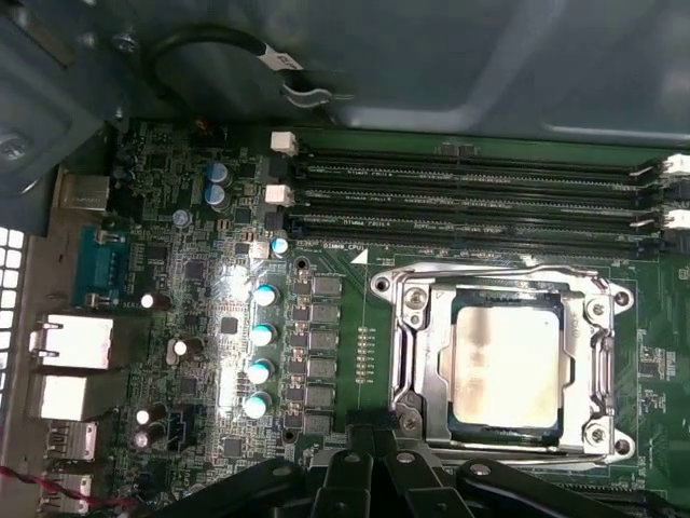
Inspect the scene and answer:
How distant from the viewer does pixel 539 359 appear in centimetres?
15.9

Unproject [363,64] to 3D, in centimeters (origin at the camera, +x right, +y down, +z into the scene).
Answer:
(0.6, -6.6, 13.9)

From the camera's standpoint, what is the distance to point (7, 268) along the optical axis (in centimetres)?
13.0

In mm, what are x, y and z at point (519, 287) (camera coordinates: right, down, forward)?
(68, 9, 166)

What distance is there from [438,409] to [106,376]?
0.121 meters

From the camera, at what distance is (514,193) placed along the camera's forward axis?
0.564 feet

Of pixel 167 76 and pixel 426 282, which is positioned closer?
pixel 167 76

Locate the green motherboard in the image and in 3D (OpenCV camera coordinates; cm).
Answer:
(193,282), at (-6.1, 0.7, 17.2)

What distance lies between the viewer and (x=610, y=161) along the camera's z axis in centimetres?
17.3

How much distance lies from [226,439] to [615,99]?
18.8 centimetres

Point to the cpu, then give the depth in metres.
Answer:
(507, 367), 0.159 metres

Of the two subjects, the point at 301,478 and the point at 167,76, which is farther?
the point at 167,76

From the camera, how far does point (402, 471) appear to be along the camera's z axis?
0.108 metres

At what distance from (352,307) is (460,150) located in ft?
0.257

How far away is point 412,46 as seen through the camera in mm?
128

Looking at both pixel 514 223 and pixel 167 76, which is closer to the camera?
pixel 167 76

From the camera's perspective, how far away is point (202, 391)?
167 millimetres

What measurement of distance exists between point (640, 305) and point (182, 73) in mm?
193

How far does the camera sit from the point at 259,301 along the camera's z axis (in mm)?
162
